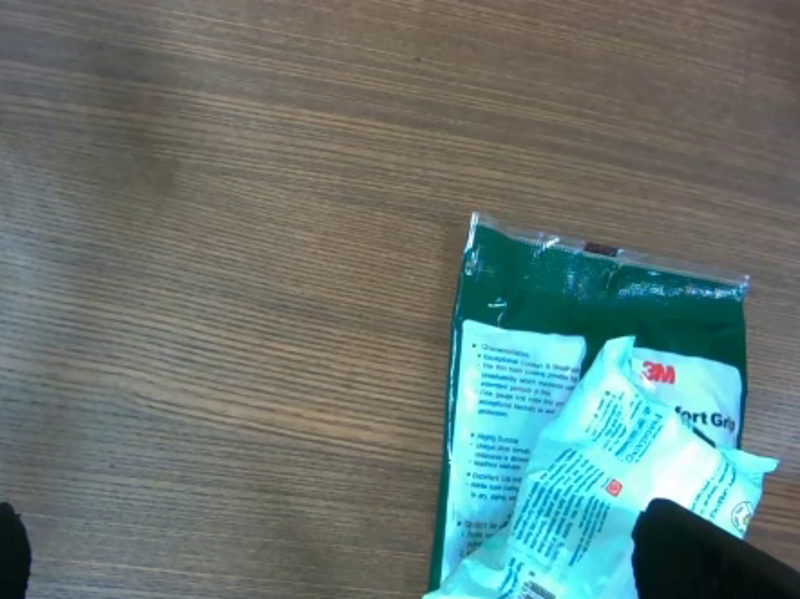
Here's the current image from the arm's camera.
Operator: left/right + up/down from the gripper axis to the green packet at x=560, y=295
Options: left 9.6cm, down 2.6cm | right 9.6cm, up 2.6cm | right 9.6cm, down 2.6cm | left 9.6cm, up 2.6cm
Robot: right 9.6cm, down 2.6cm
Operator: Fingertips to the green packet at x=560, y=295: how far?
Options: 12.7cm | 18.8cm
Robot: 18.8cm
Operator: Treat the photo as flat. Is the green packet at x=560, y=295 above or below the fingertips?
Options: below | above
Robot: above
